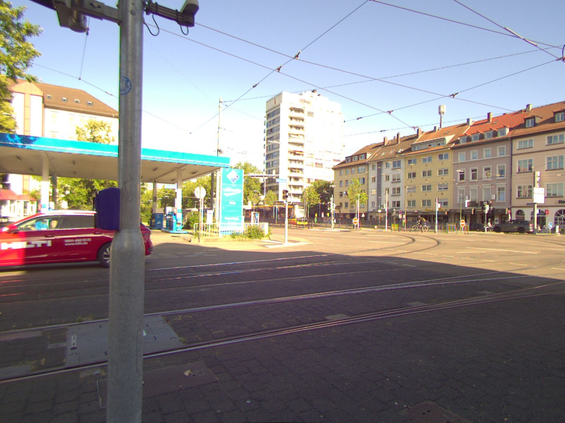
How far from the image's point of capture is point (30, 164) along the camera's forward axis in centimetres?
2627

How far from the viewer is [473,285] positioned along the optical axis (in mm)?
6999

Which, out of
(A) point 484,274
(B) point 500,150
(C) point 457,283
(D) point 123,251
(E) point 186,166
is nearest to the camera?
(C) point 457,283

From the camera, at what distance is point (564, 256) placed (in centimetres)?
1265

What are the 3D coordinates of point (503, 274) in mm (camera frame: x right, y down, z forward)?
(5387, 1483, 8515)

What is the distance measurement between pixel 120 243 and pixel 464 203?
63.1 metres

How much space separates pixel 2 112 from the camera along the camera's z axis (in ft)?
145

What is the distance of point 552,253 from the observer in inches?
537

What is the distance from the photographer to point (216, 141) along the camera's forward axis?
1278 inches

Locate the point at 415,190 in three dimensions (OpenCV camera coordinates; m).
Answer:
(26.78, -3.99, 70.18)

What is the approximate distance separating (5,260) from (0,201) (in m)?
48.6

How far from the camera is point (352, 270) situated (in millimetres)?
8596

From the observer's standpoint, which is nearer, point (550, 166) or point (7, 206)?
point (7, 206)

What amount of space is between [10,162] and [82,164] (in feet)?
16.3

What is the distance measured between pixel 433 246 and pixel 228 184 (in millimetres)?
11066

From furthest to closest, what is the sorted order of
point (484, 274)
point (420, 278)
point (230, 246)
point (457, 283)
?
point (230, 246), point (484, 274), point (420, 278), point (457, 283)

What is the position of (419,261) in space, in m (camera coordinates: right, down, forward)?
(4.16, 1.46, 10.61)

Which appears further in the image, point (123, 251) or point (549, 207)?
point (549, 207)

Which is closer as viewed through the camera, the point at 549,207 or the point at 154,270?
the point at 154,270

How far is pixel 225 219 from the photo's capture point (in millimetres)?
19693

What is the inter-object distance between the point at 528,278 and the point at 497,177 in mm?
57299

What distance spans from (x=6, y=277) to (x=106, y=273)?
186 cm

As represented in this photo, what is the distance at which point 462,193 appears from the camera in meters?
61.8
